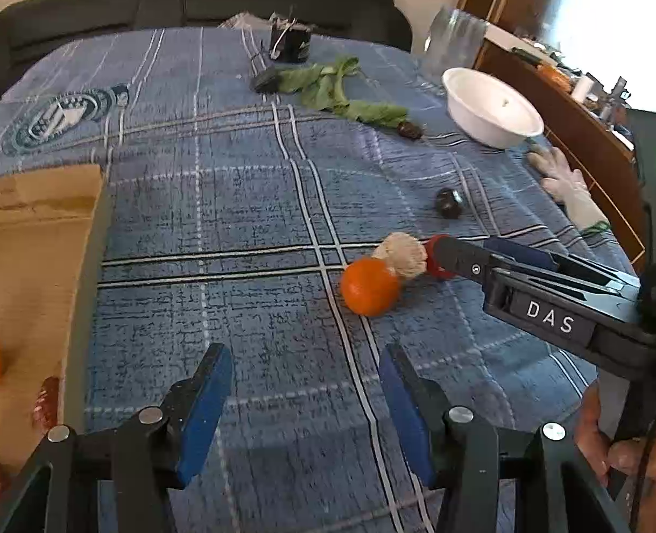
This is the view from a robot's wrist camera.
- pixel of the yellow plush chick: not in view
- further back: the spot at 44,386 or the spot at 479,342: spot at 479,342
